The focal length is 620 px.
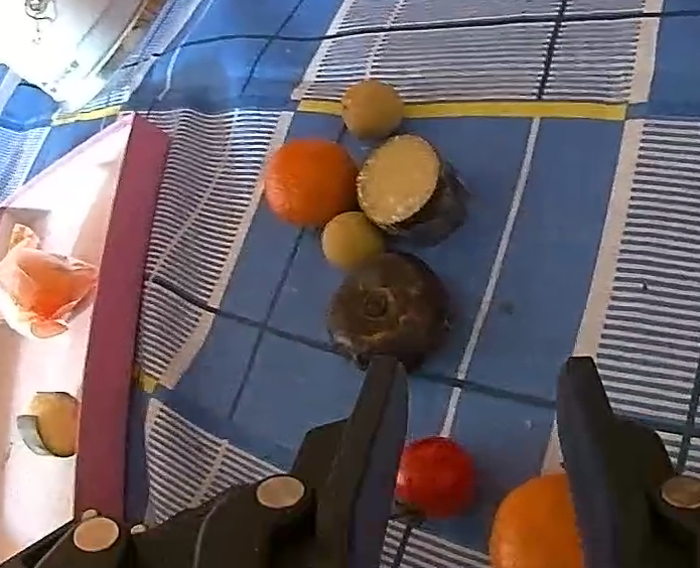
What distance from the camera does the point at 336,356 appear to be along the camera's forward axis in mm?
235

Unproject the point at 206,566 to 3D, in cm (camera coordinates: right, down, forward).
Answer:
(-1.9, 3.4, 6.9)

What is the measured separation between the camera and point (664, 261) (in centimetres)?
17.5

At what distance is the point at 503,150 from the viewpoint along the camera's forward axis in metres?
0.226

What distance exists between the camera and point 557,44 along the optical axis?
0.228 metres

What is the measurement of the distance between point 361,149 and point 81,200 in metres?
0.233

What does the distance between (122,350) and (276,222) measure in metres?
0.102

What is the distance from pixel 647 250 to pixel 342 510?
0.466 feet

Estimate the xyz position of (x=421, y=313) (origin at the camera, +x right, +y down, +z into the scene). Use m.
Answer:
(0.023, 0.010, 0.197)

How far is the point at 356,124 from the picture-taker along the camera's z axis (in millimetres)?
256

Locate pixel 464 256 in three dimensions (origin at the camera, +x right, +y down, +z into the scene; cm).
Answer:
(4.1, -1.0, 22.0)

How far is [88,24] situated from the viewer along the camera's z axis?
0.435 metres

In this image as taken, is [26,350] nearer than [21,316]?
No

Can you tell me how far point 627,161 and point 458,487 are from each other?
122 mm

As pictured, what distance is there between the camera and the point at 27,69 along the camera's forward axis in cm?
45.9

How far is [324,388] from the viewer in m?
0.234

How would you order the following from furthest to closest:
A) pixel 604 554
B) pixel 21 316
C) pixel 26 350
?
pixel 26 350 > pixel 21 316 > pixel 604 554

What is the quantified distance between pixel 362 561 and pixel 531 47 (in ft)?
0.719

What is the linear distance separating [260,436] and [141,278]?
122 mm

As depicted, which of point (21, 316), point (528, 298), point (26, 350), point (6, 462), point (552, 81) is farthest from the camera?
point (26, 350)

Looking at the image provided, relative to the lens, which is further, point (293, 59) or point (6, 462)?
point (6, 462)

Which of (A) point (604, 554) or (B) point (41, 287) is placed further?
(B) point (41, 287)

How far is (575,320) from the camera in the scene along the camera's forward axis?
18.6cm
